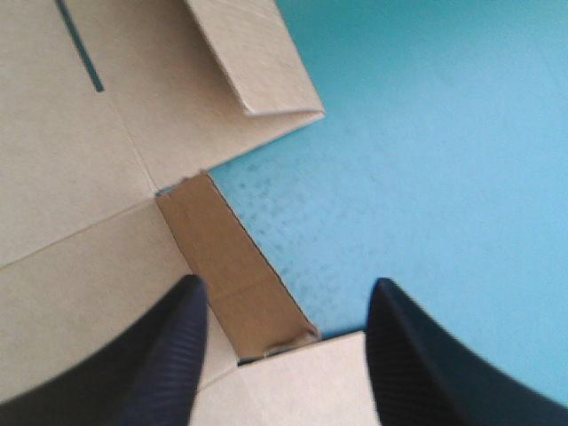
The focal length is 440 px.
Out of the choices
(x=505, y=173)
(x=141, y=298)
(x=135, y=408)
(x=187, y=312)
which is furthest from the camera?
(x=505, y=173)

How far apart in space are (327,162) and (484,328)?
0.474ft

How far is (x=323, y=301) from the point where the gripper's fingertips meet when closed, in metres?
0.135

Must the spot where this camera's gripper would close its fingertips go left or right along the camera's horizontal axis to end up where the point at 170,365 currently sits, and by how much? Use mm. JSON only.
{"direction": "left", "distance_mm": 23}

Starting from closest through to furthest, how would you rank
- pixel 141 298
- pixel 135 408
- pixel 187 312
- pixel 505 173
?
pixel 135 408 → pixel 187 312 → pixel 141 298 → pixel 505 173

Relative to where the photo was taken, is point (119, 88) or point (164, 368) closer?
point (164, 368)

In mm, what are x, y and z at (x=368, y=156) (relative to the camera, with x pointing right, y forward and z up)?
(54, 274, 22)

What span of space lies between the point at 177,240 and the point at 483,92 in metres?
0.227

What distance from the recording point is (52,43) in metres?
0.228

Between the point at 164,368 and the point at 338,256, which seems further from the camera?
the point at 338,256

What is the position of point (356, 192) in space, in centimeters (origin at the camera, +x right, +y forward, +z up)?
(4.5, 26.8, 0.0)

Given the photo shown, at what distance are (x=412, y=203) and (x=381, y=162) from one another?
3.3 centimetres

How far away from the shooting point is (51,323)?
21.1 cm

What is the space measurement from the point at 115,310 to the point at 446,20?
27.3cm

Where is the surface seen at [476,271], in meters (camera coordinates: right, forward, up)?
(0.123, 0.282, -0.050)

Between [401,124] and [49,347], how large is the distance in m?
0.233

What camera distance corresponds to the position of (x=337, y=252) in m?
0.259

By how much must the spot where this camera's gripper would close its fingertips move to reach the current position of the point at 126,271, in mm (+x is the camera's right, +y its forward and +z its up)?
(-80, 100, -8)

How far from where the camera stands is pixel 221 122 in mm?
249

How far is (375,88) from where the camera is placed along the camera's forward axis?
0.282 metres

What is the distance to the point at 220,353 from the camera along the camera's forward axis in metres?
0.232

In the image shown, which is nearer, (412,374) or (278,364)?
(412,374)

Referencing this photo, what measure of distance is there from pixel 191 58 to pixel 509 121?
219 millimetres

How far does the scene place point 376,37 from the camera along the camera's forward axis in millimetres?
287

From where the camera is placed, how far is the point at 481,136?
29.9 centimetres

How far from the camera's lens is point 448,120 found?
0.294m

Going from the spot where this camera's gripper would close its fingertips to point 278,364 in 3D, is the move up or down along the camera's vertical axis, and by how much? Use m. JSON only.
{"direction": "down", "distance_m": 0.061}
